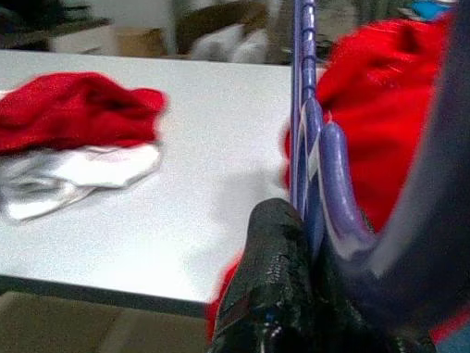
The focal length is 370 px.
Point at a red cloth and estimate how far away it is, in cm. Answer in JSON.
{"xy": [61, 110], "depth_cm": 36.9}
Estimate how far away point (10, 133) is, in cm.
36.2
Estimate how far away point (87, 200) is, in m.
0.341
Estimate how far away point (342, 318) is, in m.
0.061
